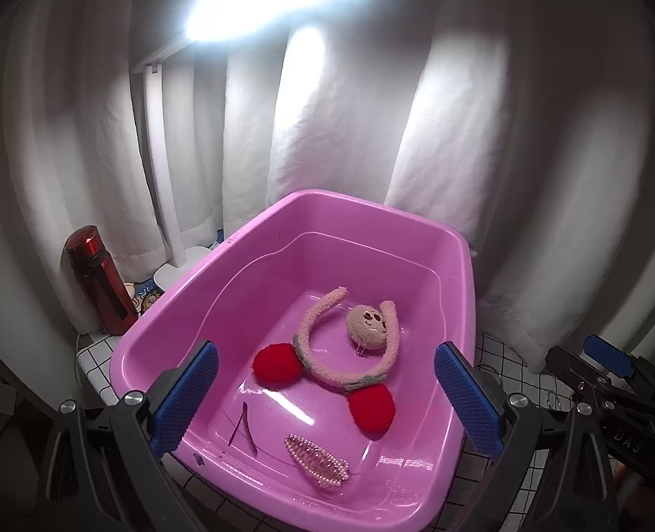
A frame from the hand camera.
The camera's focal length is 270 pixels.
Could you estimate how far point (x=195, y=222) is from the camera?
502 mm
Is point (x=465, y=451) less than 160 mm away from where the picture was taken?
no
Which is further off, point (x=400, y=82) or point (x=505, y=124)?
point (x=400, y=82)
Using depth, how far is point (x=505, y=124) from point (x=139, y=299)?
628 mm
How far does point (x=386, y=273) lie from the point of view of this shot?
408 mm
